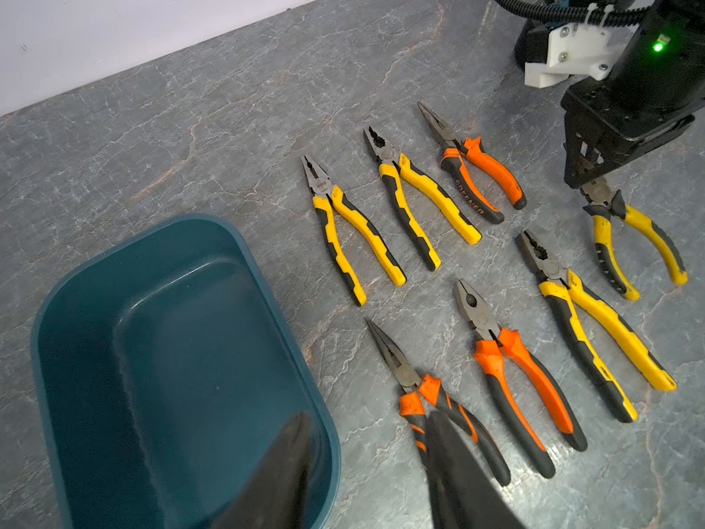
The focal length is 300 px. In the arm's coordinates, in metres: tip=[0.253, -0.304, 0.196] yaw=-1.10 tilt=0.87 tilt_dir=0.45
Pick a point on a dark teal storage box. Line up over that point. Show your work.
Dark teal storage box: pixel (174, 379)
Where the gripper would land: (357, 407)
Gap right in the picture ≈ -0.164 m
Gap up in the picture ≈ 0.022 m
Picture right, in the arm's axes = (cos(yaw), sin(yaw)) = (cos(-1.10), sin(-1.10)) = (0.454, -0.891)
Picture up, in the arm's axes = (-sin(yaw), cos(yaw)) = (0.891, 0.454)
Move = gap right × picture right + gap up × picture up = -0.164 × (0.454, -0.891) + 0.022 × (0.891, 0.454) = (-0.055, 0.156) m
Target = tip + move = (0.253, -0.304) + (-0.055, 0.156) = (0.198, -0.148) m
Distance to move = √((-0.055)² + 0.156²) = 0.165 m
Already lined up (within 0.02 m)? 0.165 ≥ 0.02, so no
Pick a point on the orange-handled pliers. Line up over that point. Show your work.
Orange-handled pliers: pixel (500, 342)
Where the gripper would land: (357, 407)
Gap right in the picture ≈ 0.129 m
Gap up in the picture ≈ 0.050 m
Picture right, in the arm's axes = (cos(yaw), sin(yaw)) = (cos(-1.10), sin(-1.10)) = (0.454, -0.891)
Picture up, in the arm's axes = (-sin(yaw), cos(yaw)) = (0.891, 0.454)
Move = gap right × picture right + gap up × picture up = 0.129 × (0.454, -0.891) + 0.050 × (0.891, 0.454) = (0.103, -0.092) m
Target = tip + move = (0.253, -0.304) + (0.103, -0.092) = (0.356, -0.396) m
Distance to move = √(0.103² + (-0.092)²) = 0.138 m
Already lined up (within 0.02 m)? 0.138 ≥ 0.02, so no
